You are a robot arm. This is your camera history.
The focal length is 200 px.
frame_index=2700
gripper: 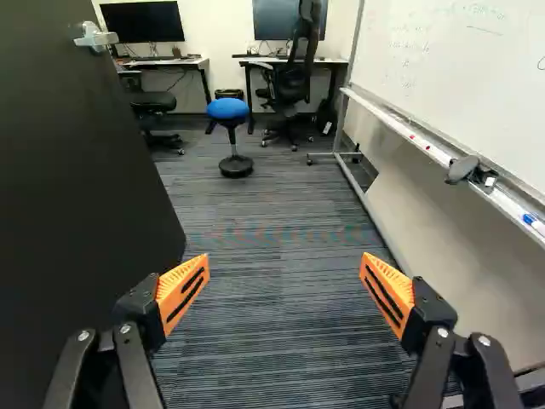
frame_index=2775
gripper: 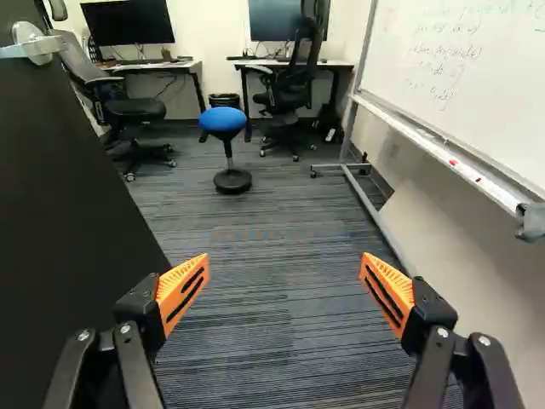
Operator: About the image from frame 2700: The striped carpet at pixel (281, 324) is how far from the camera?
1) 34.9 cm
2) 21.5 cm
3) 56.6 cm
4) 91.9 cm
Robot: 4)
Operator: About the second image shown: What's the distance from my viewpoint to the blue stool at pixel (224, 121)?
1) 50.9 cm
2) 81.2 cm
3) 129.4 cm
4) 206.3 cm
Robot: 3)
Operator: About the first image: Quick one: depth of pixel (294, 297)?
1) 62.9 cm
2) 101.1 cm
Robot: 2)
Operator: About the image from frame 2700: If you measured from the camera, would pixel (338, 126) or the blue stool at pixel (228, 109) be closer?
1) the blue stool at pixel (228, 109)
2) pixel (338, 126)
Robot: 1)
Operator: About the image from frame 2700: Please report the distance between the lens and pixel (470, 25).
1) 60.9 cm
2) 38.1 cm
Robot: 1)
